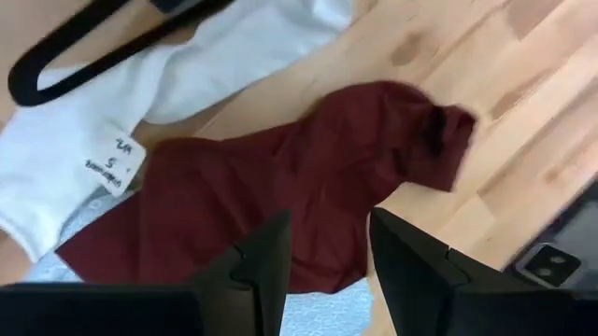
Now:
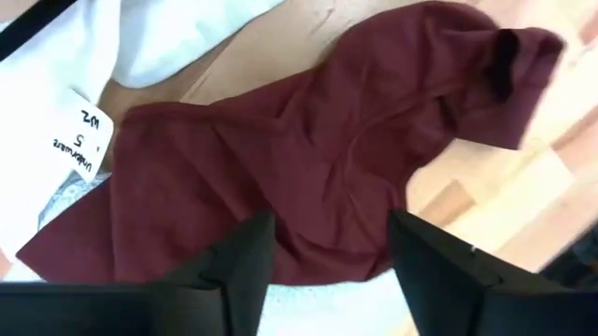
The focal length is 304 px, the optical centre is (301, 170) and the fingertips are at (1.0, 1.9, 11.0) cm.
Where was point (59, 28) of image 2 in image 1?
[110, 77]
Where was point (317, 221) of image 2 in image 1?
[298, 238]
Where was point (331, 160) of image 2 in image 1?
[312, 191]
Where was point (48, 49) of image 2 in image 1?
[96, 92]
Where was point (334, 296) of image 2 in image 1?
[311, 304]
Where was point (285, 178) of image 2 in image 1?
[277, 202]
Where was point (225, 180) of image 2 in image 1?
[233, 201]
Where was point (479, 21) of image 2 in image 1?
[420, 98]
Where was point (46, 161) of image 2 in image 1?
[80, 178]
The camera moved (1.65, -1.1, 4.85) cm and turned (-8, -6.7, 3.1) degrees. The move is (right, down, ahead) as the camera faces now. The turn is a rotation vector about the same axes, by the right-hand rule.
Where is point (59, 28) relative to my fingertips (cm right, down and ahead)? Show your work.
In image 1: (110, 77)
Lens distortion: small
Corrected for the turn = (110, 77) rotated by (8, 6.7, -3.1) degrees = (143, 46)
Shift in x = 143 - 59 = 84 px
Pixels from centre = 143 - 301 = -158 px
Depth = (focal length * move right - pixels from centre * move ahead) / shift = (304 * 1.65 - (-158) * 4.85) / 84 = (501.6 - (-766.3)) / 84 = 1267.9 / 84 = 15.1 cm
Right of the camera ≈ -12.2 cm
Down from the camera ≈ -7.2 cm
Offset = (right, down, depth) - fingertips = (-12.2, -7.2, 15.1) - (1.0, 1.9, 11.0) = (-13.2, -9.1, 4.1) cm
Between the fingers? no
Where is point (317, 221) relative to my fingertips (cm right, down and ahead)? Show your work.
In image 1: (298, 238)
Lens distortion: small
Corrected for the turn = (298, 238) rotated by (8, 6.7, -3.1) degrees = (336, 194)
Shift in y = 194 - 221 = -27 px
Pixels from centre = 194 - 170 = 24 px
Depth = (focal length * move down - pixels from centre * move ahead) / shift = (304 * (-1.1) - 24 * 4.85) / (-27) = (-334.4 - 116.4) / (-27) = -450.8 / (-27) = 16.7 cm
Right of the camera = (x - centre x) * depth / focal length = (317 - 301) * 16.7 / 304 = 0.9 cm
Down from the camera = (y - centre y) * depth / focal length = (221 - 170) * 16.7 / 304 = 2.8 cm
Offset = (right, down, depth) - fingertips = (0.9, 2.8, 16.7) - (1.0, 1.9, 11.0) = (-0.1, 0.9, 5.7) cm
Between the fingers? no
